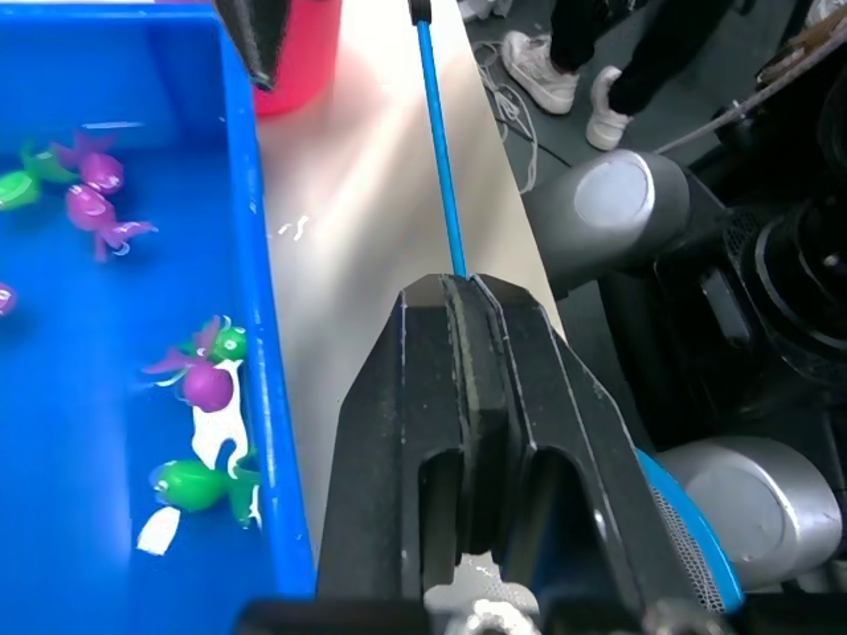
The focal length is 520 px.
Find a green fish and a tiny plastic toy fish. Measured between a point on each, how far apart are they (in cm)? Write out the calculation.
Green fish: at (187, 486), depth: about 18.1 cm
Tiny plastic toy fish: at (207, 384), depth: about 19.6 cm
Difference in the image plane: about 3.4 cm
Depth difference = 19.6 - 18.1 = 1.5 cm
Distance = sqrt(difference in the image plane^2 + depth difference^2) = sqrt(3.4^2 + 1.5^2) = 3.7 cm
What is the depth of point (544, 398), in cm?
6.2
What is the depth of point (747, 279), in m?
0.344
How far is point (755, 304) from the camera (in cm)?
33.7
